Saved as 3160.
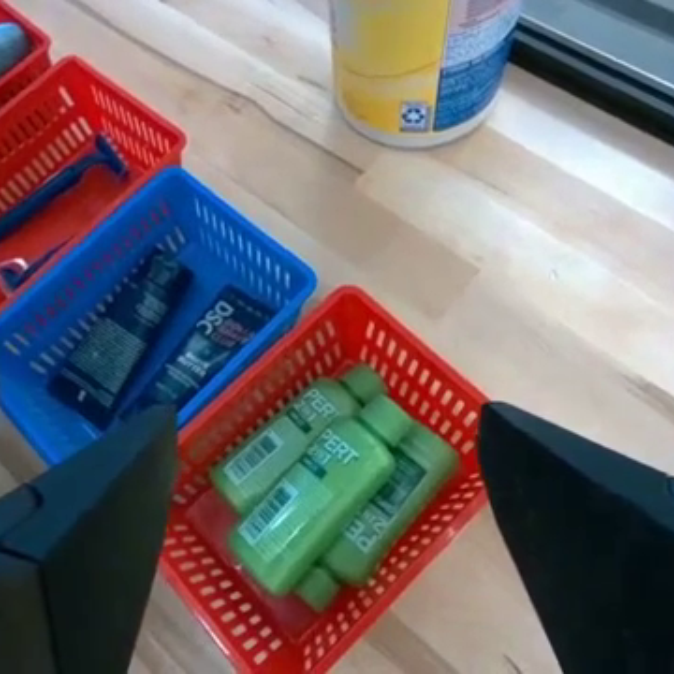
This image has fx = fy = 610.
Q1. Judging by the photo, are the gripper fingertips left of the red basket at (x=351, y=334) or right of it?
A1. left

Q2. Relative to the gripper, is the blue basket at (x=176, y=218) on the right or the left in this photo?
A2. left

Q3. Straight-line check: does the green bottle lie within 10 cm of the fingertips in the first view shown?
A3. no

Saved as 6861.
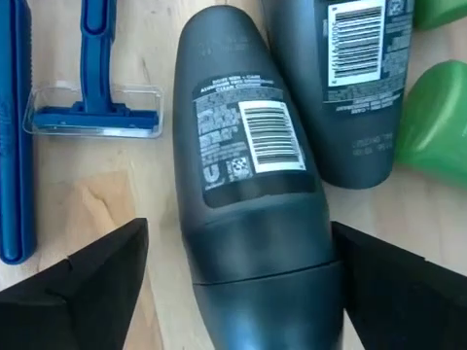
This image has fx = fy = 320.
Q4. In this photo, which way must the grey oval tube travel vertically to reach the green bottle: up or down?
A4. up

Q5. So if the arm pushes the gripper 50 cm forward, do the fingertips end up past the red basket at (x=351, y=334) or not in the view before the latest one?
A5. yes

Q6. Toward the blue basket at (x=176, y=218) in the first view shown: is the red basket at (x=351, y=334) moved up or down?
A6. up

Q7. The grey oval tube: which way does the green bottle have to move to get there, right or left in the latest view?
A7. left

